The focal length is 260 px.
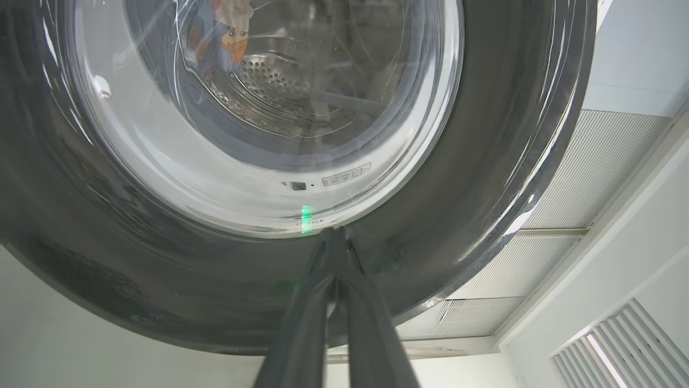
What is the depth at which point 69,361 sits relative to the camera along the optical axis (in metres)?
0.46

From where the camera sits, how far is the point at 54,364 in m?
0.43

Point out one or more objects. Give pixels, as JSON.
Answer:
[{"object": "clothes", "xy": [226, 37]}]

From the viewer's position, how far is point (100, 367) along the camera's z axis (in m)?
0.53
